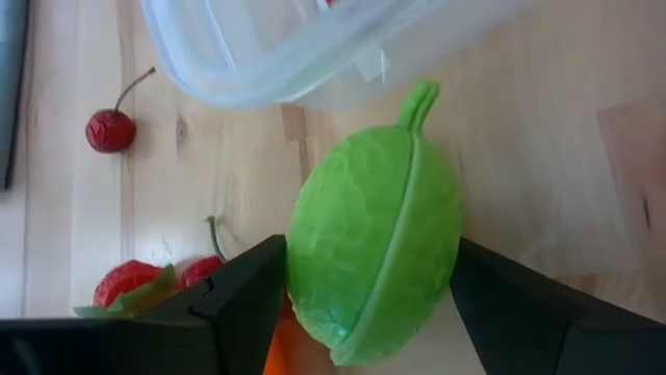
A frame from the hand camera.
Which one is farther, camera-wise: the spot at x=168, y=33 or the spot at x=483, y=202?
Answer:
The spot at x=168, y=33 is deeper.
Which of these is closer to the viewer: the spot at x=434, y=235 or the spot at x=360, y=36?
Answer:
Should be the spot at x=434, y=235.
Camera distance of the spot at x=319, y=321?
Answer:
I'd say 0.087 m.
At what distance from the camera does the spot at x=339, y=88 appear?
Answer:
The spot at x=339, y=88 sits about 0.138 m away.
how far between the spot at x=168, y=33 and the spot at x=319, y=321
Answer:
I'd say 0.180 m.
what is distance of the spot at x=457, y=88 to the camera
Answer:
That's 0.119 m.
How far are the spot at x=339, y=88 and the spot at x=360, y=36 from each other?
Answer:
0.022 m
how far away is the spot at x=457, y=88 from the spot at x=434, y=235
Answer:
I get 0.062 m.
